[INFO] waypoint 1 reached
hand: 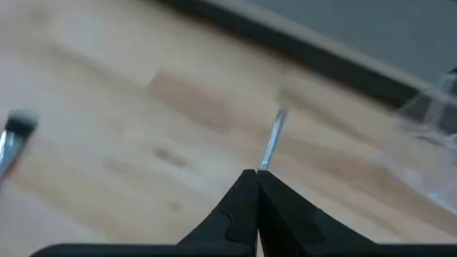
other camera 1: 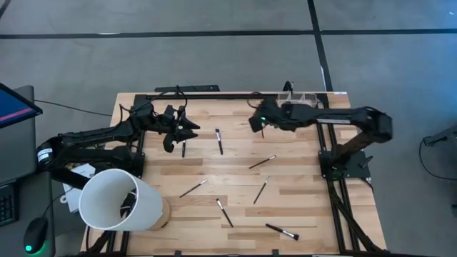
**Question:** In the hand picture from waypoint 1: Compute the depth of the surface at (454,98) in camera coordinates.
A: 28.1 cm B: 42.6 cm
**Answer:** A

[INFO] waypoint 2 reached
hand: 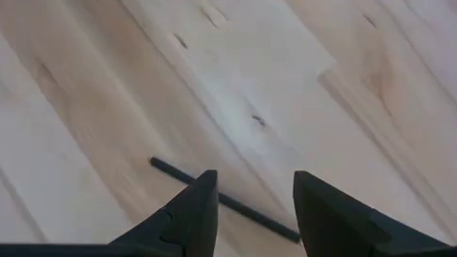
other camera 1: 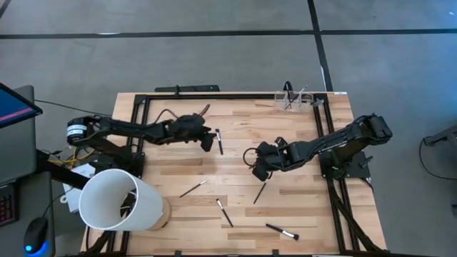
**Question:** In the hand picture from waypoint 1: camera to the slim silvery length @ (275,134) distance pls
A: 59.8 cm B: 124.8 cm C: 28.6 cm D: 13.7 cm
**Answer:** C

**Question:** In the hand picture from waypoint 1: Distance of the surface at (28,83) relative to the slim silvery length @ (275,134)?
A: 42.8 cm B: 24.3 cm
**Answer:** B

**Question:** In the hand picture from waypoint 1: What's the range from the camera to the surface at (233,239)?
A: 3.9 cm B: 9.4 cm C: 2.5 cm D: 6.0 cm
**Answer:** D

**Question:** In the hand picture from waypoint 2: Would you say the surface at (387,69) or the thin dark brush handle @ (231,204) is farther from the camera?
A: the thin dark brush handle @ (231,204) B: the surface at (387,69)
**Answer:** B

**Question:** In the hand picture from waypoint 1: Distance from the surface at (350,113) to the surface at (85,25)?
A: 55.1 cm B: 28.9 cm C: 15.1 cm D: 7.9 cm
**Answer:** B

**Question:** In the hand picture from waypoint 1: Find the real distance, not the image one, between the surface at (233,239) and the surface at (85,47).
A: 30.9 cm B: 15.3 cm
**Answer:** A

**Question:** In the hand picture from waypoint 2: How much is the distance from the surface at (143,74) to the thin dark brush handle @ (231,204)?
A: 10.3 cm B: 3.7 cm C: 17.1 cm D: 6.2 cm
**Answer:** A

